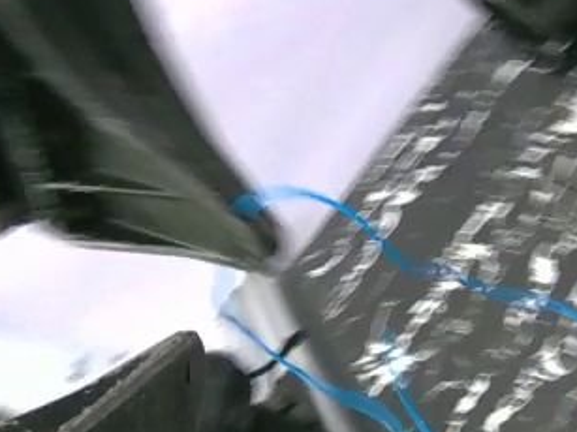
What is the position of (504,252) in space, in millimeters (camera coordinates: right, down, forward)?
(173, 29, 572)

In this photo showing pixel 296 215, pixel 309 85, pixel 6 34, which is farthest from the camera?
pixel 296 215

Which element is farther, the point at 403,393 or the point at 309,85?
the point at 309,85

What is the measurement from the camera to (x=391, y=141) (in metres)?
0.799

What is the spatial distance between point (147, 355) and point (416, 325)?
0.511 m

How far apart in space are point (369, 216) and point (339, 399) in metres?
0.199

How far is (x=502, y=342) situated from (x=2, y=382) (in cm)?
35.1

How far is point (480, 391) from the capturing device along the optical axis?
0.521m

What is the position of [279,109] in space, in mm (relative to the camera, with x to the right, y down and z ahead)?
(-8, -118, 840)

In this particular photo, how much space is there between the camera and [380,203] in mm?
756

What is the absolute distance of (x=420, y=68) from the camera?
0.825 metres

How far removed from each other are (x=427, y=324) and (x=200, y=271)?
14.62 inches

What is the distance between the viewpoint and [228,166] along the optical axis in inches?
9.91

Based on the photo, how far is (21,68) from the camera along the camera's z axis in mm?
246

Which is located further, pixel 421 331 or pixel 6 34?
pixel 421 331

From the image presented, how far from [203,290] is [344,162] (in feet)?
0.762

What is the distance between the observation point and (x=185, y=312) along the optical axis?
923 millimetres

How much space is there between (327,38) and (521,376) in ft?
1.514

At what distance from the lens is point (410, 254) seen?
2.202 feet

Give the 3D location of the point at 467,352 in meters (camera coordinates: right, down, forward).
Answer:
(0.137, 0.105, 0.551)

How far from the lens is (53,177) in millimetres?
263

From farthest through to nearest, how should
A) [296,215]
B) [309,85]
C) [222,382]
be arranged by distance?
[296,215]
[309,85]
[222,382]
